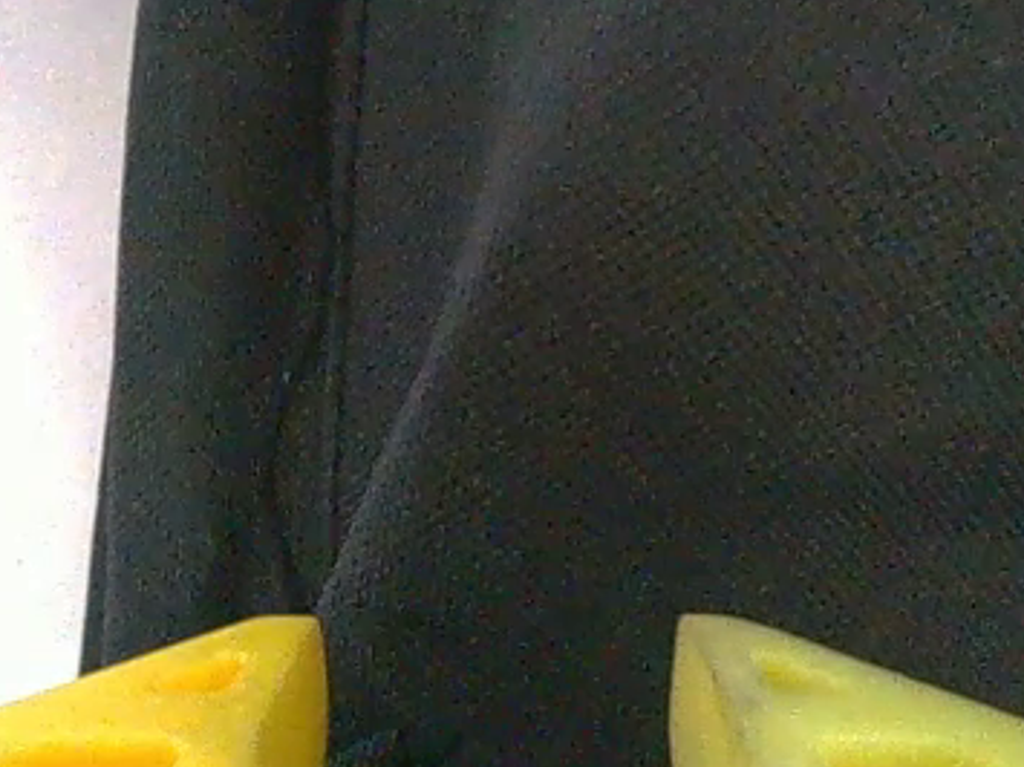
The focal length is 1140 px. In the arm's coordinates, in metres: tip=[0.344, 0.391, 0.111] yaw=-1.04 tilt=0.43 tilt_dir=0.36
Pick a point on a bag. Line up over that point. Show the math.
Bag: pixel (774, 116)
Spot straight below the gripper: (494, 642)
Error right in the image ≈ 0.020 m
Error up in the image ≈ 0.045 m
Image right, in the arm's axes = (cos(yaw), sin(yaw)) = (cos(-1.04), sin(-1.04)) = (0.506, -0.862)
Image up, in the arm's axes = (-sin(yaw), cos(yaw)) = (0.862, 0.506)
Move = error right · image right + error up · image up = 0.020 · (0.506, -0.862) + 0.045 · (0.862, 0.506) = (0.049, 0.006) m
Target = tip + move = (0.344, 0.391) + (0.049, 0.006) = (0.393, 0.397) m
Distance to move = √(0.049² + 0.006²) = 0.049 m
Lined up before moving (within 0.02 m)? 0.049 ≥ 0.02, so no
